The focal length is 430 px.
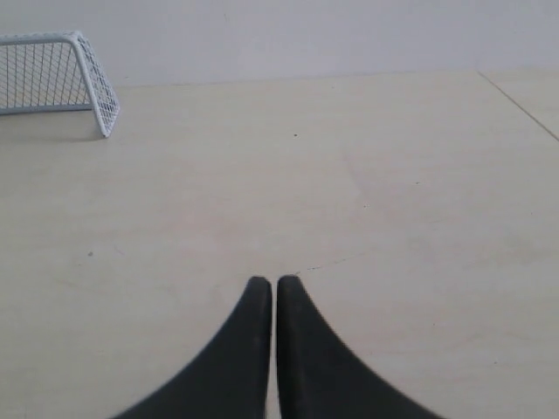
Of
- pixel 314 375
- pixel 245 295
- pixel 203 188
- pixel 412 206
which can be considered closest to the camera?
pixel 314 375

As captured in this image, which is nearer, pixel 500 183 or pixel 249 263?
pixel 249 263

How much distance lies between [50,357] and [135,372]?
2.48 inches

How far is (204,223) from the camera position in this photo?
406 millimetres

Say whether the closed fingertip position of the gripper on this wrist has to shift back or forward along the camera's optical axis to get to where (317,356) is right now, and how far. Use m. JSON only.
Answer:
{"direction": "back", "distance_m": 0.043}

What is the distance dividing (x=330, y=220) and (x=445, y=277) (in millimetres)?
110

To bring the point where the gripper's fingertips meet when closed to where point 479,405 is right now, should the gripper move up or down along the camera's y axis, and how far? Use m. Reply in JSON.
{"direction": "down", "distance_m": 0.098}

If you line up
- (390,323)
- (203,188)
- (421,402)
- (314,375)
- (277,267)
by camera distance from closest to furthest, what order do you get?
(314,375)
(421,402)
(390,323)
(277,267)
(203,188)

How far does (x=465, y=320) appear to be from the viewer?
0.313 m

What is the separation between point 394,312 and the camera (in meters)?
0.320

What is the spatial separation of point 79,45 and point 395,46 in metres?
0.434

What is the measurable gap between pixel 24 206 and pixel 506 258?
1.479 ft

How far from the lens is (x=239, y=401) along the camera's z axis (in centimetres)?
6.2

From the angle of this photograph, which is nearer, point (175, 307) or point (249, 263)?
point (175, 307)

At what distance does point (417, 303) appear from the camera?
0.326 m

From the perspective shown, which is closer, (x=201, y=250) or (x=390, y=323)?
(x=390, y=323)

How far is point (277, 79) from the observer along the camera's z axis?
0.675 m

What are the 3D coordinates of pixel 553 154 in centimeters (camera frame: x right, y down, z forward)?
(30.6, -4.2, 48.4)

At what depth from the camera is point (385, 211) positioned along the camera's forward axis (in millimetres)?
412

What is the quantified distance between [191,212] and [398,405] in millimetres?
371

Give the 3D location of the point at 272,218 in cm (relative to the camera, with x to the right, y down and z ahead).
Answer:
(-0.5, 2.5, 40.8)

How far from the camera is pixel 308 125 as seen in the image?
0.554m

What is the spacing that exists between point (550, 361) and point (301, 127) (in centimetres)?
35.9

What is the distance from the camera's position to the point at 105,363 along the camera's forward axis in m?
0.294

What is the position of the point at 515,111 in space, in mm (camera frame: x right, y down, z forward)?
(311, -106, 569)

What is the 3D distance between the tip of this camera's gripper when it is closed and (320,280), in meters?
0.232

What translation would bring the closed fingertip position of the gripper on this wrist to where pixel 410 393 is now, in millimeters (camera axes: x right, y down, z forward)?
(83, 94, 151)
